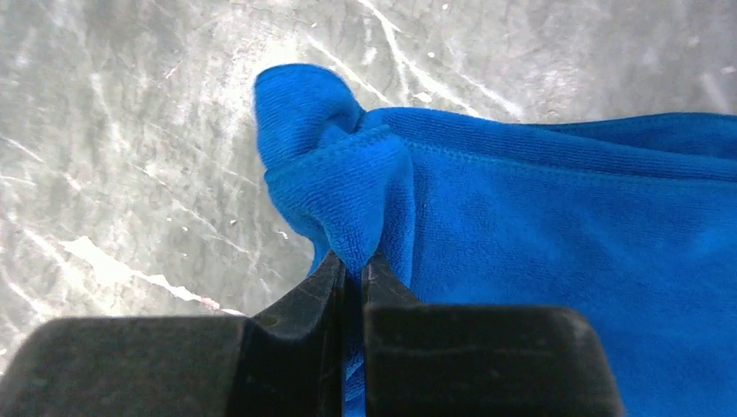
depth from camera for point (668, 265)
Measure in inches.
6.2
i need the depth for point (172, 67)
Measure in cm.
18.4
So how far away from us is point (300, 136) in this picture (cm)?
12.6
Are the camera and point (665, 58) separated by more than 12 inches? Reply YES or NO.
NO
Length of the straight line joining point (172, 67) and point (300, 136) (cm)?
10.5
